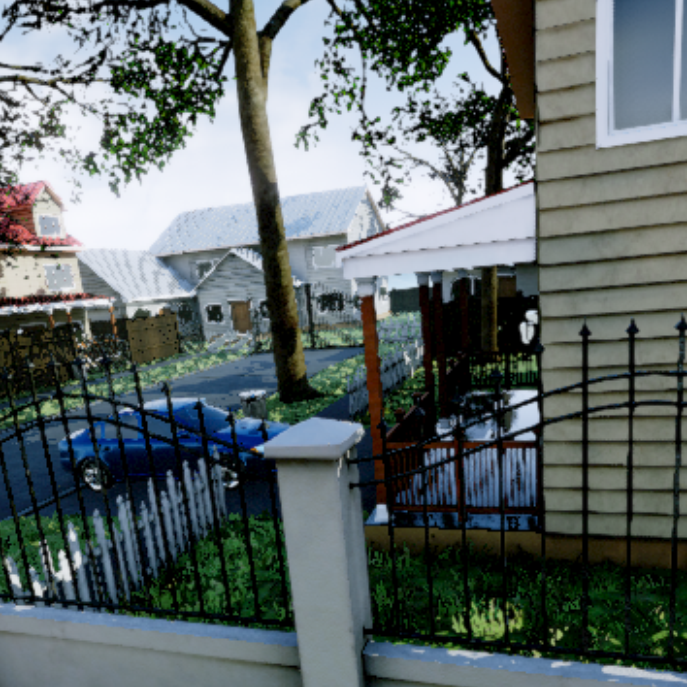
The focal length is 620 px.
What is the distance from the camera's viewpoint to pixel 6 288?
30.0 metres

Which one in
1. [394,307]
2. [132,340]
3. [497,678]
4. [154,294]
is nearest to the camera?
[497,678]

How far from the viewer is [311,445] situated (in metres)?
3.17

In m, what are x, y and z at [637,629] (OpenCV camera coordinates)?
(2.51, 2.44, 5.01)

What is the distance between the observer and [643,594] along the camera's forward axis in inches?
220

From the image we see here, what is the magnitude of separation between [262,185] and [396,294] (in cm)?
3902

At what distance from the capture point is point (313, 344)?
33.5 m

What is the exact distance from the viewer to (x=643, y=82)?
5.78 m

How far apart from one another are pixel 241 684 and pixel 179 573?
351cm

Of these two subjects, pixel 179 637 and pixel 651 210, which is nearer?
pixel 179 637

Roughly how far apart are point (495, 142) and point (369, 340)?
15.3 m

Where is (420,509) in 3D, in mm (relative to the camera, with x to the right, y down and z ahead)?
(882, 1929, 6958)

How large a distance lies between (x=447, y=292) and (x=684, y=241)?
35.3 meters

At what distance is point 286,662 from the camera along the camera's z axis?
3.56 metres

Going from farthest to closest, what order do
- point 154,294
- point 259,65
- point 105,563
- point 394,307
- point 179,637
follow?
1. point 394,307
2. point 154,294
3. point 259,65
4. point 105,563
5. point 179,637

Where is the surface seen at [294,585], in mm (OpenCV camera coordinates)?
(-281, 1375, 3358)

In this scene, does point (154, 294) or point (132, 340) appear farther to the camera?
point (154, 294)

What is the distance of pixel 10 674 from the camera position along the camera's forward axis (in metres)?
4.36

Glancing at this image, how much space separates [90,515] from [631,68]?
30.4ft

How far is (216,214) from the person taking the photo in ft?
161

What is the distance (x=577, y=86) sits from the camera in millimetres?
5897

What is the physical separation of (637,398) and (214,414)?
1377 centimetres
